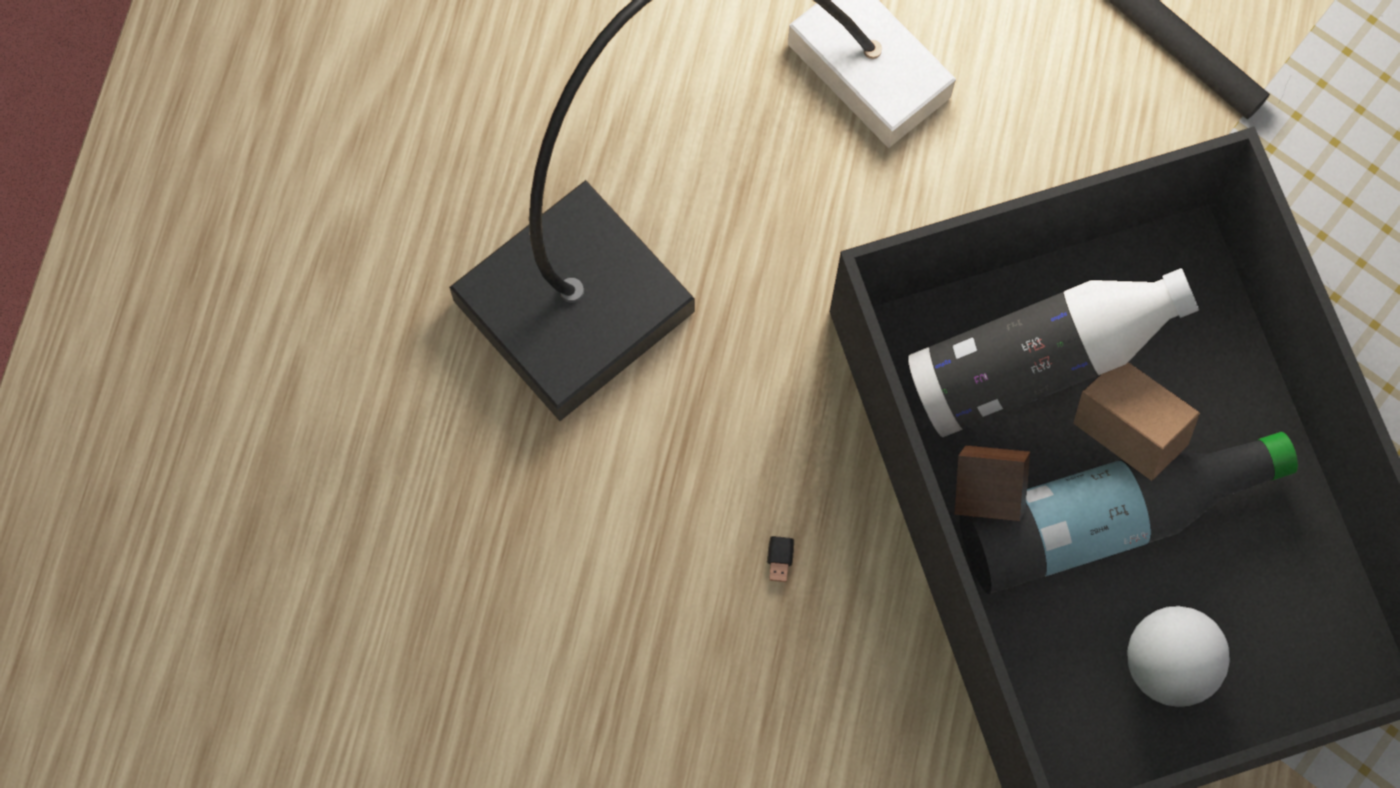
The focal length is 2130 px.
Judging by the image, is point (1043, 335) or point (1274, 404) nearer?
point (1043, 335)

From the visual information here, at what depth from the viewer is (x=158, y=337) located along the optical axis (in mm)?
1535

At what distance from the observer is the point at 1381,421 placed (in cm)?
139.5

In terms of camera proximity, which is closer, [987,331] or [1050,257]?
[987,331]

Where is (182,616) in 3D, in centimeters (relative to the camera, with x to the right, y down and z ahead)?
(-35.8, 15.4, 147.3)

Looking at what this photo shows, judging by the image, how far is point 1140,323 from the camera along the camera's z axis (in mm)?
1411

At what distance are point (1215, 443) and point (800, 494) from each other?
11.71 inches

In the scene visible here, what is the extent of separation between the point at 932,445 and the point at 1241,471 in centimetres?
21.3

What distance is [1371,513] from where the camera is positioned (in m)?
1.442

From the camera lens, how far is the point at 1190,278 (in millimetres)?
1549

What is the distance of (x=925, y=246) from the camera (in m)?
1.453

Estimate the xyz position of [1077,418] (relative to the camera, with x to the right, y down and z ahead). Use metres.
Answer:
(0.259, 0.017, 1.458)

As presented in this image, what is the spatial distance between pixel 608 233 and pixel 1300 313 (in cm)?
48.5

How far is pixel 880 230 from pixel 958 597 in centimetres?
30.9

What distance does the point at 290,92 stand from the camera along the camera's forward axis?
159.4 cm

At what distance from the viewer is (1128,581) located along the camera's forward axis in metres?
1.481
